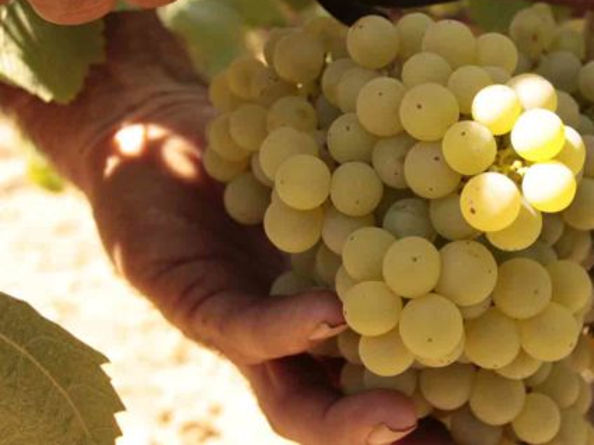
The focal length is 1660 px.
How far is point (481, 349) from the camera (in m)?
0.40
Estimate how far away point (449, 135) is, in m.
0.39
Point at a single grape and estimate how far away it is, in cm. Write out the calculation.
Location: (467, 273)
Edge pixels: (465, 241), (468, 305)
Span in pixels = √((468 - 465)² + (305 - 241)²) = 64 px
Real span ≈ 1.5 cm
Depth = focal length × real span / span in pixels = 1660 × 1.5 / 64 = 38.9 cm
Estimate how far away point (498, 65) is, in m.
0.42
